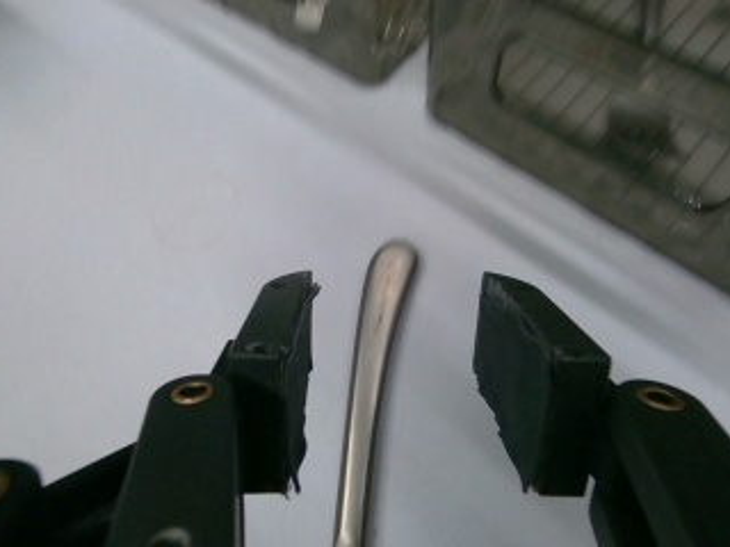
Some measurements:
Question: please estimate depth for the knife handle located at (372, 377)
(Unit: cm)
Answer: 17.6

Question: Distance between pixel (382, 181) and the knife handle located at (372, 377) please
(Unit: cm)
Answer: 8.4

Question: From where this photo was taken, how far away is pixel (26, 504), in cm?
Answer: 5.3

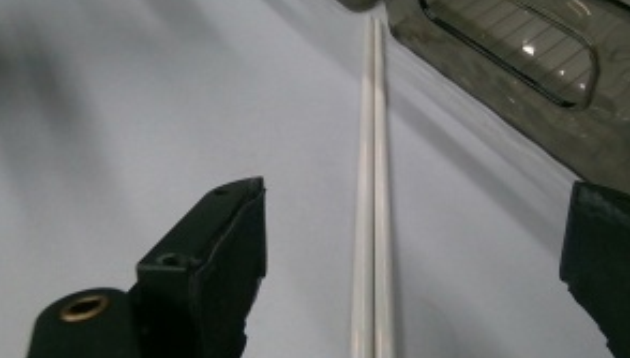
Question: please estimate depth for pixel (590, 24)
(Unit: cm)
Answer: 12.2

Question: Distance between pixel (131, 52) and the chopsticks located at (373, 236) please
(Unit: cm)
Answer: 19.3

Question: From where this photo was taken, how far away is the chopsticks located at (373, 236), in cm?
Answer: 18.0

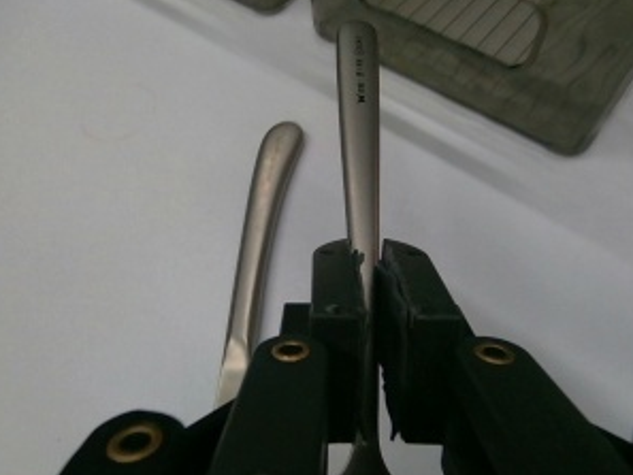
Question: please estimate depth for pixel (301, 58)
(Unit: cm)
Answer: 24.1

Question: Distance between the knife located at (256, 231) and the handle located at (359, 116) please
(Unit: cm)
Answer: 10.1

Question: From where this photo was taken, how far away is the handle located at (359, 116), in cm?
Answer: 9.9

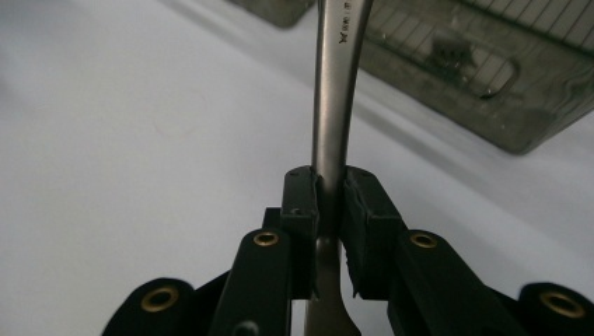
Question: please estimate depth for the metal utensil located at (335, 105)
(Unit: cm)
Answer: 8.7

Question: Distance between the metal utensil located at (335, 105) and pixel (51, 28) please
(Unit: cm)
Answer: 30.5

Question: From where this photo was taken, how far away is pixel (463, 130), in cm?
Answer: 18.2

